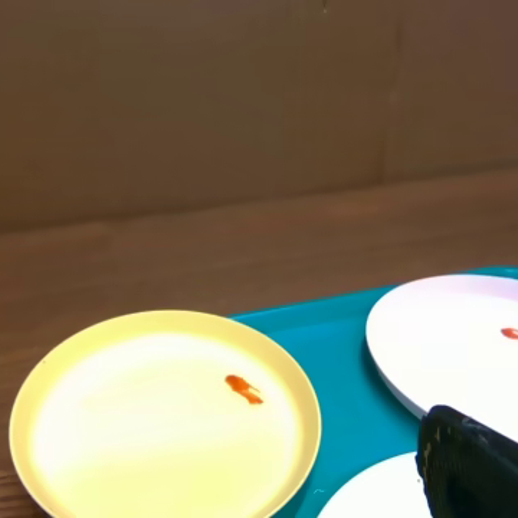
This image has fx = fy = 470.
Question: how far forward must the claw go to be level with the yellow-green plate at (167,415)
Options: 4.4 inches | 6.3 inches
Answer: 6.3 inches

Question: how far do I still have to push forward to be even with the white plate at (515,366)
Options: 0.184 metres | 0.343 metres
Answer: 0.184 metres

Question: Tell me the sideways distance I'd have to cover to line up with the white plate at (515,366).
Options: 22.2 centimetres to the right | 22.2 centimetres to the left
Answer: 22.2 centimetres to the right

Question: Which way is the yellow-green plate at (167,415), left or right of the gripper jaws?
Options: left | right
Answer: left

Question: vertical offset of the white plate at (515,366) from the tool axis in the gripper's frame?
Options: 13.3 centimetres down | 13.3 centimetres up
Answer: 13.3 centimetres down

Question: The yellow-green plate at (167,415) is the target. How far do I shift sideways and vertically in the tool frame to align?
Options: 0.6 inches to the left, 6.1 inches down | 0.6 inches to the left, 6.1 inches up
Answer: 0.6 inches to the left, 6.1 inches down

